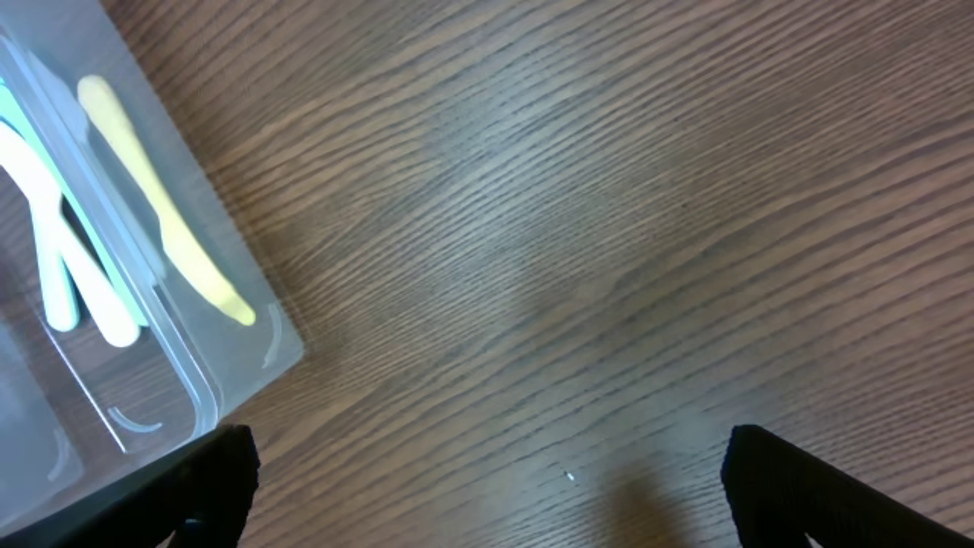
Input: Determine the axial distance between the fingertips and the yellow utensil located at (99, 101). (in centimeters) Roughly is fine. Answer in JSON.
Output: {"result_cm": 23}
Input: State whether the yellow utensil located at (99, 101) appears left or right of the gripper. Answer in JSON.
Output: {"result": "left"}
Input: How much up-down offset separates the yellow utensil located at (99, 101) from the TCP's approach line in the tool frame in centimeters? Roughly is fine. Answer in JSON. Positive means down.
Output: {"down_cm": -4}
